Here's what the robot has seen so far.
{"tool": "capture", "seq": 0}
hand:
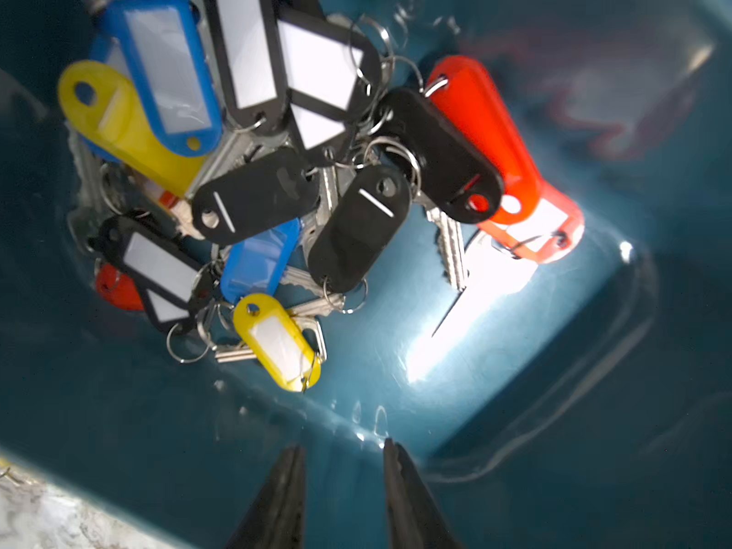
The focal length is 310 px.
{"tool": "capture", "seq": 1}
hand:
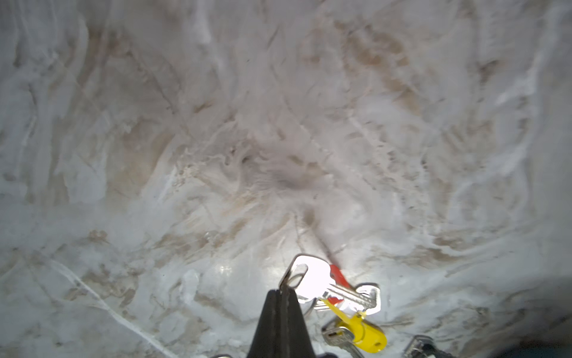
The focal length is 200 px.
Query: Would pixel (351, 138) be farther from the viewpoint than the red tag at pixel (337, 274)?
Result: nope
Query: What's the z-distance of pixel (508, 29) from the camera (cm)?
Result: 11.8 cm
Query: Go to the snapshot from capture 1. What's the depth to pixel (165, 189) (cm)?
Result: 13.7 cm
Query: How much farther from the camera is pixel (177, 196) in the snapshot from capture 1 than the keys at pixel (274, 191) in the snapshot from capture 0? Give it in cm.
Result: 3.1 cm
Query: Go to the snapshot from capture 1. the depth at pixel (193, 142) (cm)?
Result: 13.0 cm
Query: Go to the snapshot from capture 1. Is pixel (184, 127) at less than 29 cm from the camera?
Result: yep
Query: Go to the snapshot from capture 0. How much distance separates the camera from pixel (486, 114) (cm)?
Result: 8.8 cm
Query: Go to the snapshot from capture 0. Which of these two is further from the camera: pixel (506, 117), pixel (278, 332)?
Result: pixel (278, 332)
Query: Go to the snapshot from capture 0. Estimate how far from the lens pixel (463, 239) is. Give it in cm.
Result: 11.6 cm
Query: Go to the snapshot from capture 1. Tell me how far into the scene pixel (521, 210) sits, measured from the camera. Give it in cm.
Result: 14.7 cm
